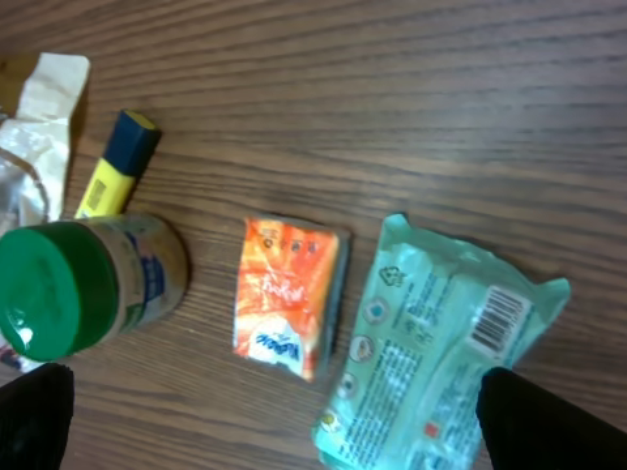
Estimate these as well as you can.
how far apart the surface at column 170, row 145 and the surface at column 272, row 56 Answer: around 81 millimetres
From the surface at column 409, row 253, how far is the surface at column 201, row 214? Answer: around 123 millimetres
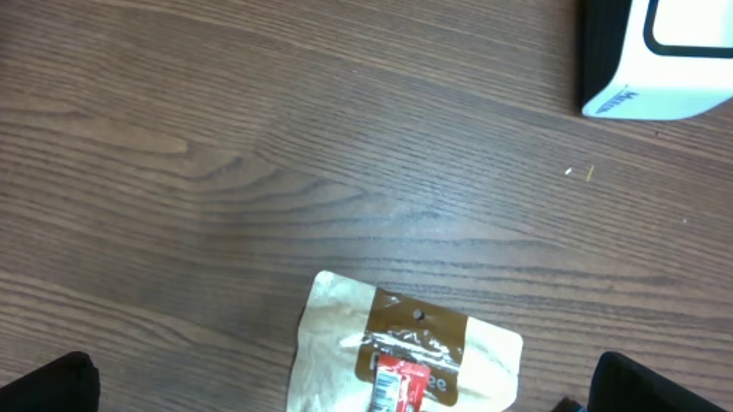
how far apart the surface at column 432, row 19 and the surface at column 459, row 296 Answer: around 204 millimetres
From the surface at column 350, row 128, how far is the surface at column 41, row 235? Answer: around 232 millimetres
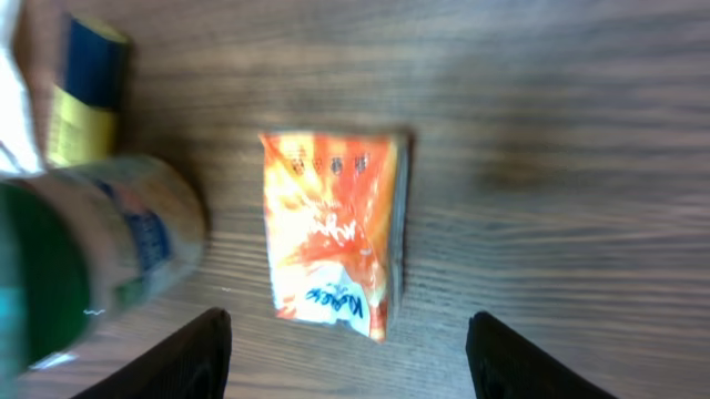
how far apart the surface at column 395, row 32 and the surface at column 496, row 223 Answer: around 79 millimetres
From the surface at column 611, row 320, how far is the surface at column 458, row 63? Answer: around 108 millimetres
